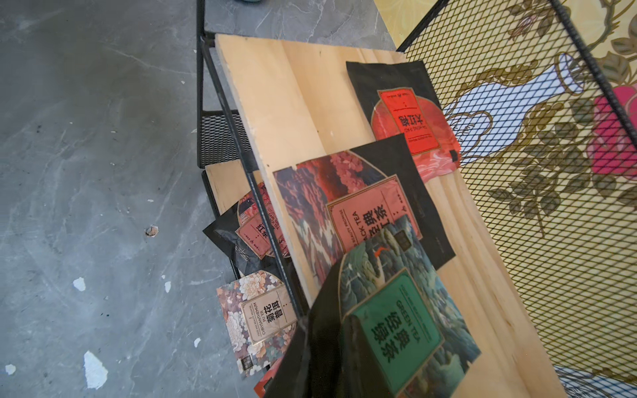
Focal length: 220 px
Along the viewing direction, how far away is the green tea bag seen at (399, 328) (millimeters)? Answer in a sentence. Along the camera's viewing axis, the green tea bag seen at (399, 328) is 91 millimeters out.
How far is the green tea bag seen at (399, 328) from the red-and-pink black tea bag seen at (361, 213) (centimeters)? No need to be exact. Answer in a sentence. Taking depth into account, the green tea bag seen at (399, 328) and the red-and-pink black tea bag seen at (361, 213) are 5 centimeters apart.
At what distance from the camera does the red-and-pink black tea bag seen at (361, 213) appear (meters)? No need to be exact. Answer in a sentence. Looking through the camera, the red-and-pink black tea bag seen at (361, 213) is about 0.12 meters away.
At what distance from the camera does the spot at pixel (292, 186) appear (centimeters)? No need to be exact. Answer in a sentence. In this image, the depth of the spot at pixel (292, 186) is roughly 11 centimeters.
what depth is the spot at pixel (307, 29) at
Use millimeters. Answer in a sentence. The estimated depth of the spot at pixel (307, 29) from the camera is 394 millimeters.
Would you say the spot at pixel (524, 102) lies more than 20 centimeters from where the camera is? Yes.
